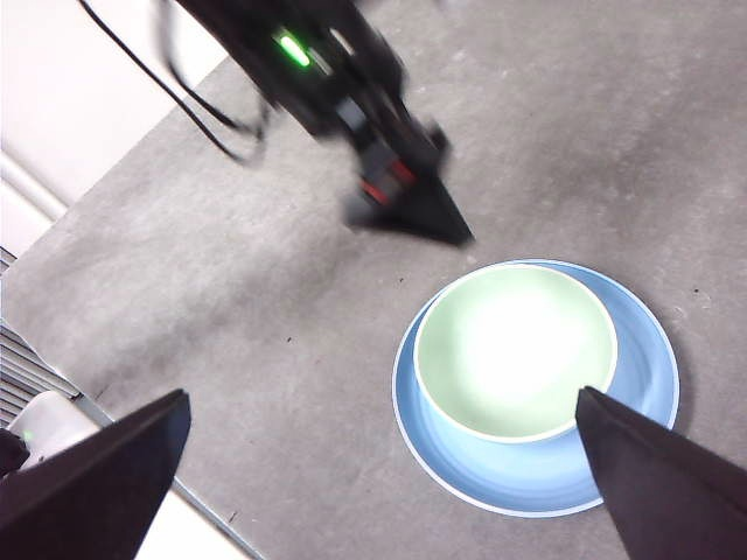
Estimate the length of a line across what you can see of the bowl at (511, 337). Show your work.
True size ≈ 13.7 cm
Edges: (414, 353), (616, 353)
Size in the image = 616 - 414 = 202 px
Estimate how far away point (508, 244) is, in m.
0.482
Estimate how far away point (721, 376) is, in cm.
36.3
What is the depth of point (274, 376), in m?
0.483
